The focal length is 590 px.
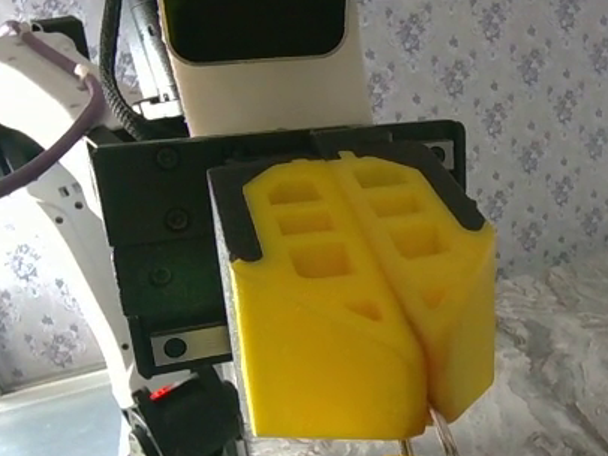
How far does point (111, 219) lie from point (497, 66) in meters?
0.741

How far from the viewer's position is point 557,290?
78.0 centimetres

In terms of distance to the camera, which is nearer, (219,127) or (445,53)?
(219,127)

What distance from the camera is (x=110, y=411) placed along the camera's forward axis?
2.297 ft

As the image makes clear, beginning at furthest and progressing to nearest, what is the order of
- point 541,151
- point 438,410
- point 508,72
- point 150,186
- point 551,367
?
point 541,151
point 508,72
point 551,367
point 150,186
point 438,410

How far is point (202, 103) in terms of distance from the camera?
153 millimetres

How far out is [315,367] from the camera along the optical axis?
94 mm

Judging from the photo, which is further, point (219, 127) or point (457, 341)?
point (219, 127)

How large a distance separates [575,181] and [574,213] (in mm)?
52

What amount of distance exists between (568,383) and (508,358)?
0.258 feet

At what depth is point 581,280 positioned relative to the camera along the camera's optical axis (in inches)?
31.28

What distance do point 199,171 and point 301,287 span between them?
62 mm

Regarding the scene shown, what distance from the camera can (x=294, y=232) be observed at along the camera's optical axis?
11.2 centimetres

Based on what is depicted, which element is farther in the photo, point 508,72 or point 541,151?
point 541,151

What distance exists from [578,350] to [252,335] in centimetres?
65.2

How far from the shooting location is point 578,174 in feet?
2.847

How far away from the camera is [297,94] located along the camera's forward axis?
0.509 feet

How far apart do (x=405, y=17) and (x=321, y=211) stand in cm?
68.7

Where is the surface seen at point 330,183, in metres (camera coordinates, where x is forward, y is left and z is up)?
(0.123, -0.006, 0.009)

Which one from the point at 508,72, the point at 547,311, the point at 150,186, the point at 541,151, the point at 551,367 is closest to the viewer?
the point at 150,186

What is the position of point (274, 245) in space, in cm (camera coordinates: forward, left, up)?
(10.5, 0.5, -0.3)

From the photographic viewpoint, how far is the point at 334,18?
14.0 centimetres

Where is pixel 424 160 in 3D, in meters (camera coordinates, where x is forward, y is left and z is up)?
(0.132, -0.027, 0.015)
